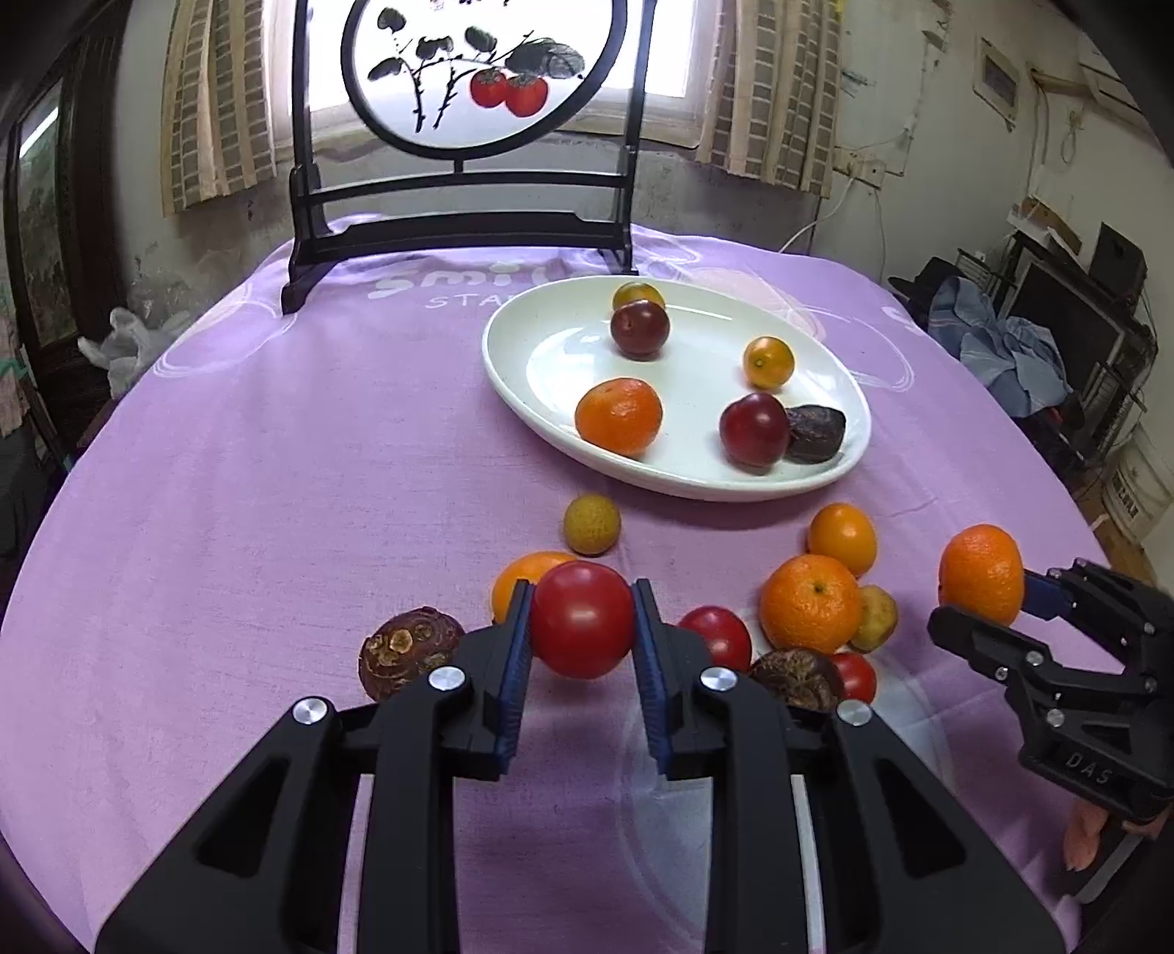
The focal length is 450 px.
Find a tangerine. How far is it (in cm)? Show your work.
Pixel: (618, 415)
Opposite edges: (581, 398), (660, 429)
Size in the image = √((660 − 581)² + (429 − 398)²) = 85 px
Actual size ≈ 4.1 cm
Depth = focal length × actual size / size in the image = 450 × 4.1 / 85 = 21.7 cm
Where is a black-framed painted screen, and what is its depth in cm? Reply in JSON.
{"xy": [456, 221], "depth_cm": 40.0}
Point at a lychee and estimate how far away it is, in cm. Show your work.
Pixel: (591, 524)
Opposite edges: (561, 525), (621, 525)
Size in the image = 621 − 561 = 60 px
Actual size ≈ 2.5 cm
Depth = focal length × actual size / size in the image = 450 × 2.5 / 60 = 18.8 cm
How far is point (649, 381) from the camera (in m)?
0.289
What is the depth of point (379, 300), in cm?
35.3
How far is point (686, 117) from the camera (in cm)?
77.6
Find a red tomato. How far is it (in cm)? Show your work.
Pixel: (582, 617)
Opposite edges: (530, 619), (633, 619)
Size in the image = 633 − 530 = 103 px
Actual size ≈ 2.5 cm
Depth = focal length × actual size / size in the image = 450 × 2.5 / 103 = 10.9 cm
